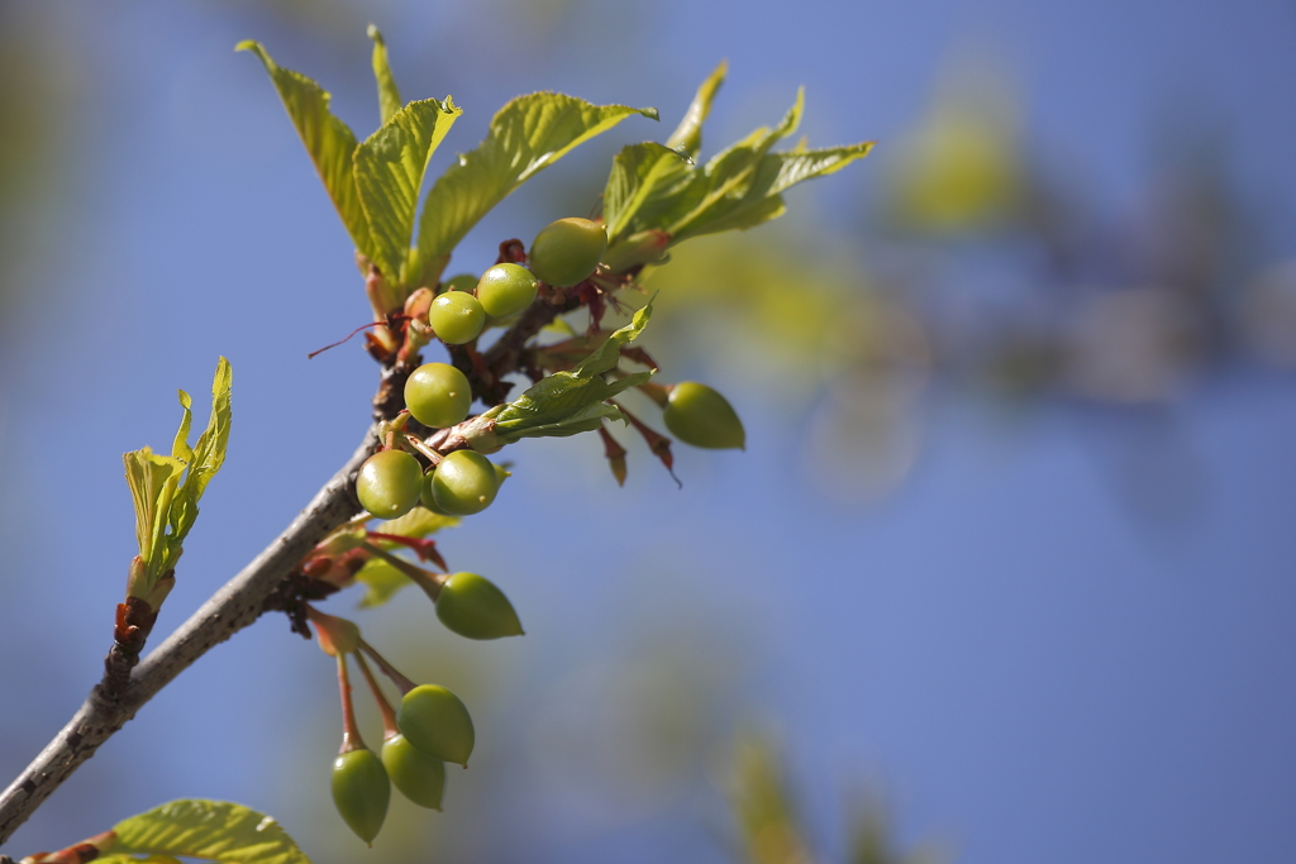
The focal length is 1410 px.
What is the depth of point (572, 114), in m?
0.17
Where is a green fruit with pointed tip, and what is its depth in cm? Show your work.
Position in the image: (361, 792)
Edge pixels: (356, 750), (368, 845)
Apparent span = √((368 - 356)² + (845 - 750)²) = 96 px
Real span ≈ 1.1 cm
Depth = focal length × real span / apparent span = 1410 × 1.1 / 96 = 16.2 cm
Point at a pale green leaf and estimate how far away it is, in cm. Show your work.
Position in the image: (506, 163)
Edge pixels: (419, 233), (652, 109)
Apparent span = √((652 - 419)² + (233 - 109)²) = 264 px
Real span ≈ 3.2 cm
Depth = focal length × real span / apparent span = 1410 × 3.2 / 264 = 17.1 cm
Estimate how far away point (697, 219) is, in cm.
17.6
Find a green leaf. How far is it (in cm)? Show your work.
Position in the image: (708, 185)
Edge pixels: (604, 216), (871, 144)
Apparent span = √((871 - 604)² + (216 - 144)²) = 277 px
Real span ≈ 3.5 cm
Depth = focal length × real span / apparent span = 1410 × 3.5 / 277 = 17.8 cm
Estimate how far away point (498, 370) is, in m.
0.17
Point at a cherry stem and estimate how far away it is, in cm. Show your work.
Position in the image: (347, 711)
Edge pixels: (341, 654), (352, 750)
Apparent span = √((352 - 341)² + (750 - 654)²) = 97 px
Real span ≈ 1.2 cm
Depth = focal length × real span / apparent span = 1410 × 1.2 / 97 = 17.4 cm
